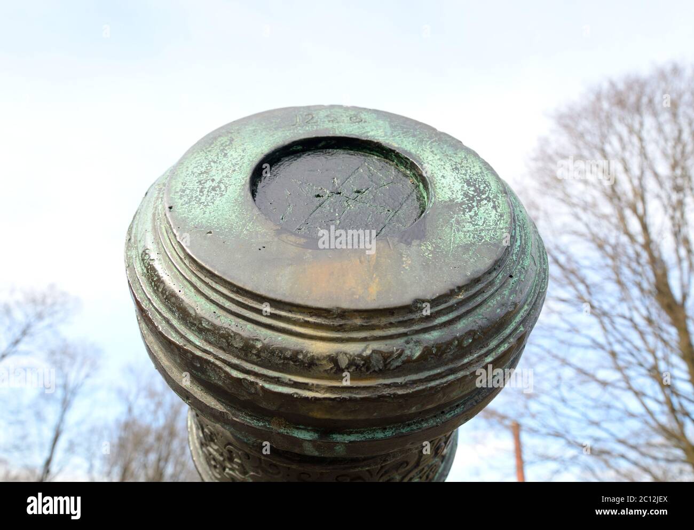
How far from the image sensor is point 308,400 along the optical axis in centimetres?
174

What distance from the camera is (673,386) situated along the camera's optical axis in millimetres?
7441

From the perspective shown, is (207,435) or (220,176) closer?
(220,176)

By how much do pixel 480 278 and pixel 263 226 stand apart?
78 cm

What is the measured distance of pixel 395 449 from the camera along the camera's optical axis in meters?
2.01

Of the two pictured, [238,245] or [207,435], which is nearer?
[238,245]

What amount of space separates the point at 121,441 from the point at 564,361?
946 cm

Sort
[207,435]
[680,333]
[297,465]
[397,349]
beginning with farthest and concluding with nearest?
[680,333] → [207,435] → [297,465] → [397,349]

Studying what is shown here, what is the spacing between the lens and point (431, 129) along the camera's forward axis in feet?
8.87

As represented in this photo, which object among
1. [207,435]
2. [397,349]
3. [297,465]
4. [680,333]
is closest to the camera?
[397,349]

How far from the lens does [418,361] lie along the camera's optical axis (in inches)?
69.4

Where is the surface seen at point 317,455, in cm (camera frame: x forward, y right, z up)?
(197, -10, -67)

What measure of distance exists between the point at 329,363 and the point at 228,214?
700mm

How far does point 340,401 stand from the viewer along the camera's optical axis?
1.74m

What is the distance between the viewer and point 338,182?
2.38m

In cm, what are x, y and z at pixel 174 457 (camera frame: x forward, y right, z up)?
(1270, -390, -434)

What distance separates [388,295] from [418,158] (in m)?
0.88

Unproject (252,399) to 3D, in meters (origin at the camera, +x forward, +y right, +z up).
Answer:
(1.81, -0.30, -0.43)

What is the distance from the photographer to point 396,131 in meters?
2.64

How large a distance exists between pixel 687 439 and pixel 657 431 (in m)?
0.34

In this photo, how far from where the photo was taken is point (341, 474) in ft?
7.42

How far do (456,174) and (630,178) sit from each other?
769 centimetres
